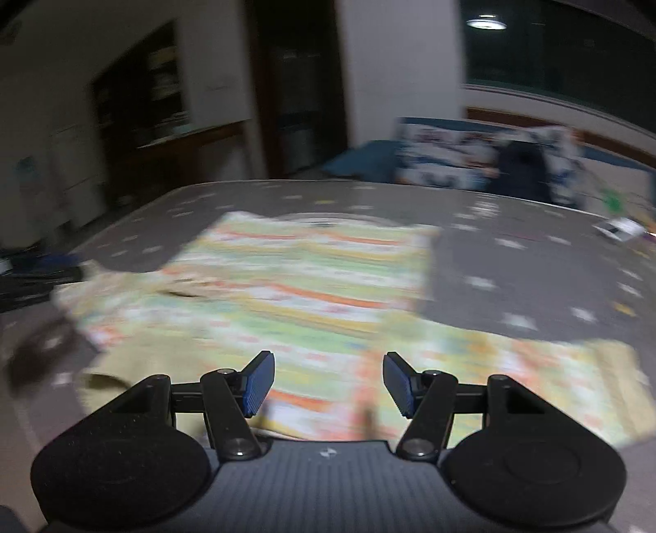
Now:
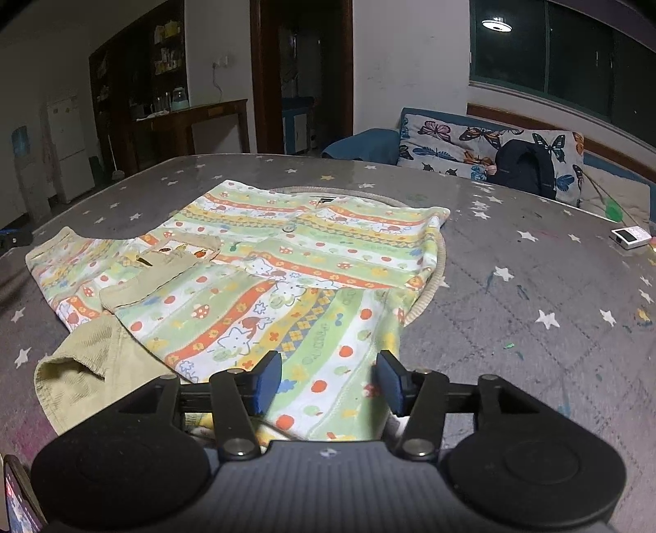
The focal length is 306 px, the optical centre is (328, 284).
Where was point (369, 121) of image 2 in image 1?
[368, 133]
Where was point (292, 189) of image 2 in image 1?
[292, 216]
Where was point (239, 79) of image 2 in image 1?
[237, 100]
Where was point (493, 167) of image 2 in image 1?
[491, 169]
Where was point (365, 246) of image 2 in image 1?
[358, 267]
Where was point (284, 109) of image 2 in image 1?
[284, 126]
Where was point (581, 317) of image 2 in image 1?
[560, 317]
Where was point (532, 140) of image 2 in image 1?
[529, 139]
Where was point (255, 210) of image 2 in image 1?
[258, 239]
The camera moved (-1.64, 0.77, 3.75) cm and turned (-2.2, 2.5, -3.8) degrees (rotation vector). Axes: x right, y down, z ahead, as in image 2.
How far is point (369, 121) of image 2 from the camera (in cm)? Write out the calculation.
In image 1: (368, 133)
Lens distortion: too large to triangulate
Estimated depth ≈ 190.0 cm
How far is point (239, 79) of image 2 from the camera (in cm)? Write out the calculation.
In image 1: (237, 100)
Lens distortion: too large to triangulate
Estimated depth ≈ 206.6 cm
